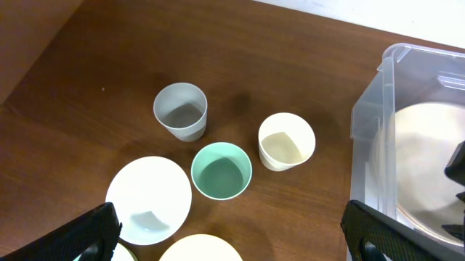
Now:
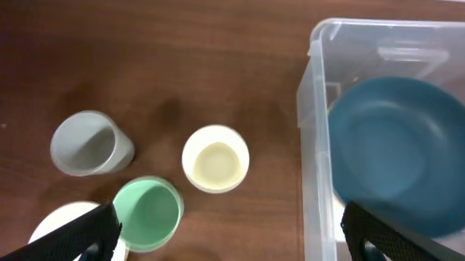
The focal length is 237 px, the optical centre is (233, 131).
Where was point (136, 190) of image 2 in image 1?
[211, 155]
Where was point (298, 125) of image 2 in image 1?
[351, 136]
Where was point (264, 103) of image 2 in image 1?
[322, 112]
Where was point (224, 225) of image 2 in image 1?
[274, 207]
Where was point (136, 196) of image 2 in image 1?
[209, 161]
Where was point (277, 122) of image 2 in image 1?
[332, 130]
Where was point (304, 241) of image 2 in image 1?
hidden
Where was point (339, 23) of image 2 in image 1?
[409, 47]
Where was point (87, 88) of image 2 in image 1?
[174, 72]
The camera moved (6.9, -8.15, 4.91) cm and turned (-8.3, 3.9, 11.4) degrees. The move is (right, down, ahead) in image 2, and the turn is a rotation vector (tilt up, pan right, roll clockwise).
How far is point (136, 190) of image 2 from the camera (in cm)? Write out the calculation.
Match in image 1: (211, 155)
Lens distortion: small
Corrected for the turn = (211, 155) rotated by (8.3, -3.9, -11.4) degrees = (197, 126)
Parallax in y = 126 - 190 = -64 px
Pixels from centre = 126 - 131 = -5 px
Depth = (focal length · move down - pixels from centre · move ahead) / parallax = (237 · (-8.15) - (-5) · 4.91) / (-64) = (-1931.55 - (-24.55)) / (-64) = -1907 / (-64) = 29.8 cm
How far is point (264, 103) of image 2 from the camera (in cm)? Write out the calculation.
Match in image 1: (322, 112)
Lens distortion: small
Corrected for the turn = (322, 112) rotated by (8.3, -3.9, -11.4) degrees = (297, 62)
Parallax in y = 62 - 103 = -41 px
Pixels from centre = 62 - 131 = -69 px
Depth = (focal length · move down - pixels from centre · move ahead) / parallax = (237 · (-8.15) - (-69) · 4.91) / (-41) = (-1931.55 - (-338.79)) / (-41) = -1592.76 / (-41) = 38.8 cm
